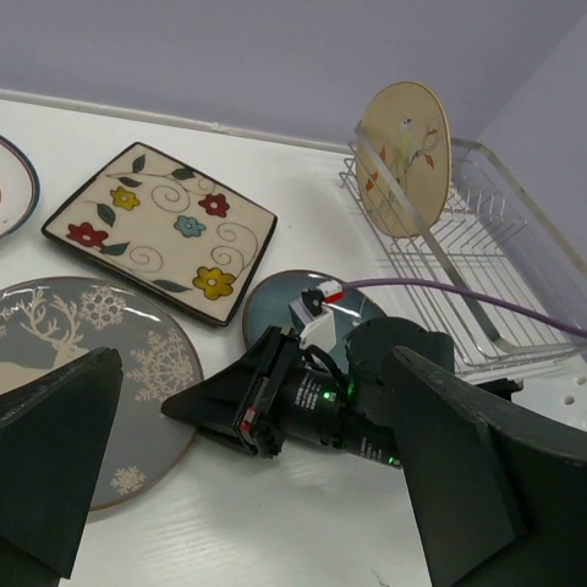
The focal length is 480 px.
[request] Do we move right or left to line up with the grey tree plate located at (34,327)? Reply in plain English.
[reply] Left, judging by the image.
[request] Could you estimate how far the dark teal plate located at (268,302) is from the camera? Reply in plain English.
[reply] Approximately 53.3 cm.
[request] What is the projected distance from the fingertips to the grey tree plate located at (34,327) along the approach direction? Reply in plain English.
[reply] Approx. 16.2 cm.
